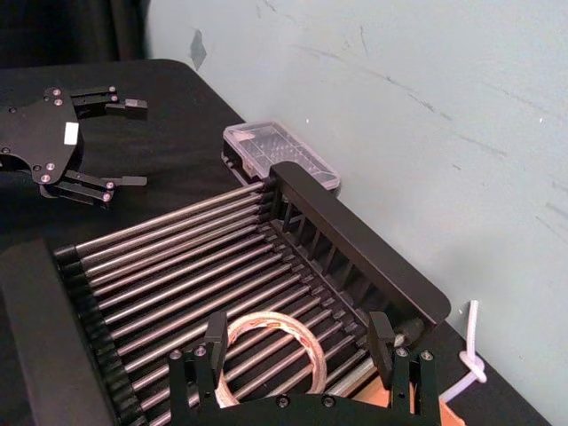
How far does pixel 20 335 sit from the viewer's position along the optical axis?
0.20 meters

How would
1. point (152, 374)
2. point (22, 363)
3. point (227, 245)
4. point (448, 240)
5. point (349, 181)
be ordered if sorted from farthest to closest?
point (349, 181)
point (227, 245)
point (448, 240)
point (152, 374)
point (22, 363)

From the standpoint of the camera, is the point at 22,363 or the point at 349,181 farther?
the point at 349,181

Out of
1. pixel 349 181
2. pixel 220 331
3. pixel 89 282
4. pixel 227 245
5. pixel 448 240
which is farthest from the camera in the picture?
pixel 349 181

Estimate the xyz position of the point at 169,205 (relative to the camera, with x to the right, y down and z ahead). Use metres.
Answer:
(-0.140, -0.015, 0.418)

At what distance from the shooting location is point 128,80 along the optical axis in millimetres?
631

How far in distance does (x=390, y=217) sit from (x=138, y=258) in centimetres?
26.5

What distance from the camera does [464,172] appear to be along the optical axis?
0.30 m

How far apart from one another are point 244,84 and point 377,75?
0.882 ft

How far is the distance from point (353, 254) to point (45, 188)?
0.809 ft

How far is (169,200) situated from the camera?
42.5 cm

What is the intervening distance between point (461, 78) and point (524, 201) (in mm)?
110

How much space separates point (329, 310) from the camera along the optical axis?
33.4 cm

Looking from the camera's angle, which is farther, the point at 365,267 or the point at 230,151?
the point at 230,151

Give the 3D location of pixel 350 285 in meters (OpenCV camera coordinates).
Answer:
(0.061, 0.064, 0.332)

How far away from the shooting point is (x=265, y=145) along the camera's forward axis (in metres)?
0.45

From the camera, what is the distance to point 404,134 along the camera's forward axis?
0.34 meters

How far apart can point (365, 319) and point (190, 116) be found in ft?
1.40

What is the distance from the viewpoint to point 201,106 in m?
0.60

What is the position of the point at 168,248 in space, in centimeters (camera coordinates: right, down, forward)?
(-11.3, 2.9, 33.3)

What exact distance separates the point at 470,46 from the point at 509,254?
0.17 meters

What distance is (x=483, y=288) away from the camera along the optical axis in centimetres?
32.7

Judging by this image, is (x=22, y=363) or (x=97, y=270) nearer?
(x=22, y=363)
